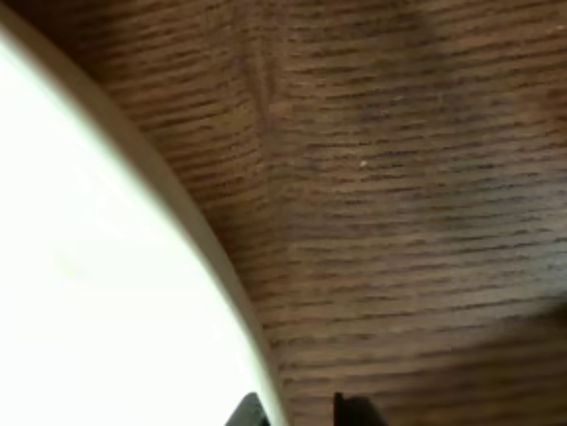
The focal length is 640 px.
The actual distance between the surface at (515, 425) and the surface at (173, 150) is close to 8 centimetres.
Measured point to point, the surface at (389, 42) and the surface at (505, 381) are 7 centimetres apart.
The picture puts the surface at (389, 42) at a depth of 10 centimetres.
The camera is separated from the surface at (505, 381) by 12 centimetres.
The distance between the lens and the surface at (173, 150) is 11 centimetres.
